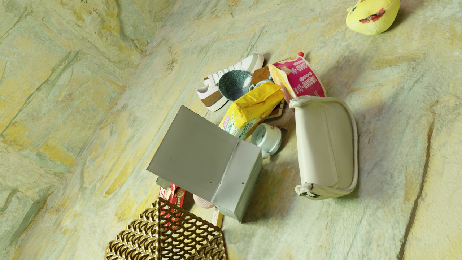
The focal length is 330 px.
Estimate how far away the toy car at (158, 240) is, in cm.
106.8
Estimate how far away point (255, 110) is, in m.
0.87
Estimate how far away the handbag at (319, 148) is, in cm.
70.1
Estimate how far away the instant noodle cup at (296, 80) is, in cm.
86.4
